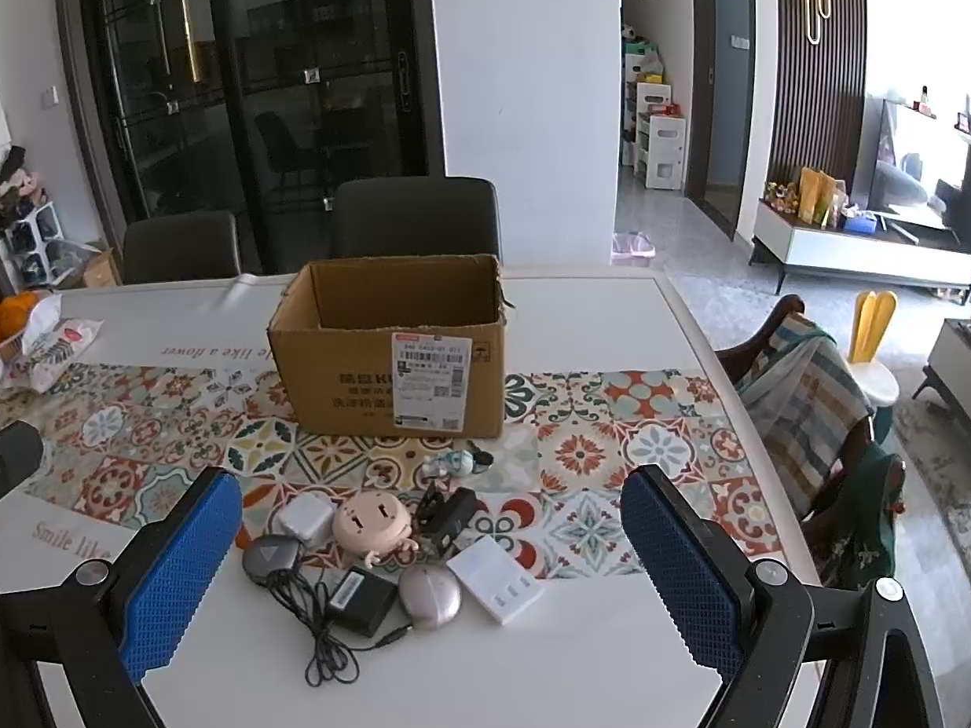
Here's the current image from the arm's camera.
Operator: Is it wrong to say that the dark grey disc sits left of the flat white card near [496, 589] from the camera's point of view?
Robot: no
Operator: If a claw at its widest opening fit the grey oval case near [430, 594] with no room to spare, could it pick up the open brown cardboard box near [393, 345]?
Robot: no
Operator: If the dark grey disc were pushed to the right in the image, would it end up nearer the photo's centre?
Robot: yes
